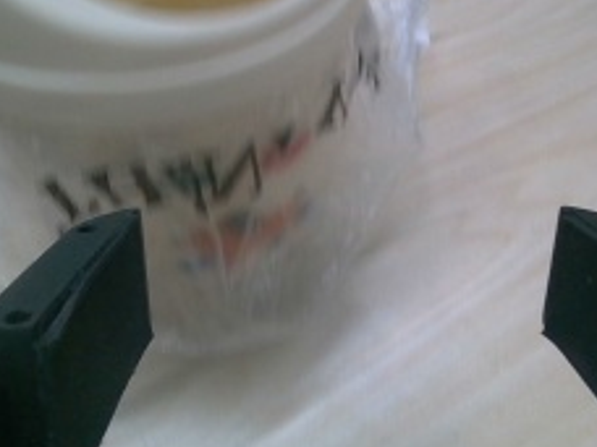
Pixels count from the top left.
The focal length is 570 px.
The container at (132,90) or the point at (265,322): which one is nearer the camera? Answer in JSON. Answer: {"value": "container at (132,90)"}
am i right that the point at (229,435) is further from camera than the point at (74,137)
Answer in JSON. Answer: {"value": true}
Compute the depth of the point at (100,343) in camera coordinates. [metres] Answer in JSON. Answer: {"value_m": 0.080}
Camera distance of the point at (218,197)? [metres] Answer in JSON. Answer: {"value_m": 0.167}
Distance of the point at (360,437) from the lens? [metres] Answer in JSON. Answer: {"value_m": 0.220}
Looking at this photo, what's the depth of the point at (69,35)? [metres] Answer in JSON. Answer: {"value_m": 0.126}
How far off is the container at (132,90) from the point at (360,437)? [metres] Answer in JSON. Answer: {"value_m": 0.156}
